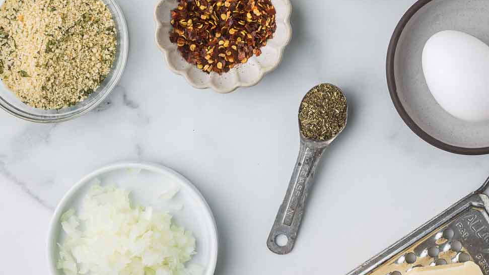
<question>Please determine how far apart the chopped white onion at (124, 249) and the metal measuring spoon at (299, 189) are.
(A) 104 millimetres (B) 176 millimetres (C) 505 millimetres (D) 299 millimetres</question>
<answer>A</answer>
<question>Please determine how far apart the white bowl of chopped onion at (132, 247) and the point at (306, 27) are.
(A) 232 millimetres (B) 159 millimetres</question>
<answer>B</answer>
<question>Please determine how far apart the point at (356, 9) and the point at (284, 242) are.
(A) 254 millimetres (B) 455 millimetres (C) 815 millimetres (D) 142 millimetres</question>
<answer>D</answer>
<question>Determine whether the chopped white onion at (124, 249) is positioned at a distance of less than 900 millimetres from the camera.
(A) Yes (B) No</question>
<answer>A</answer>
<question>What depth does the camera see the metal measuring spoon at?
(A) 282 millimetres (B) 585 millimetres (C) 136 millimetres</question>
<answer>B</answer>
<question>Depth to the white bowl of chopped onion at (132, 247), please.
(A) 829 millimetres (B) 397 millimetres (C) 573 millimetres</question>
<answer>C</answer>
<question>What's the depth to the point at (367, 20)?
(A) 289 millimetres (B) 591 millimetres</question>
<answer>B</answer>
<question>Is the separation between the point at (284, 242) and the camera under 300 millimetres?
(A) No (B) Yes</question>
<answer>A</answer>
